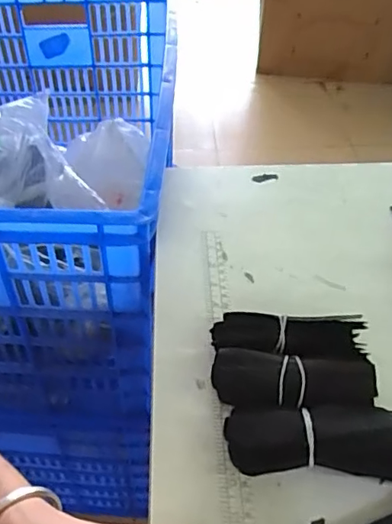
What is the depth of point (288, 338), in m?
0.407
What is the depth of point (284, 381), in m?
0.385
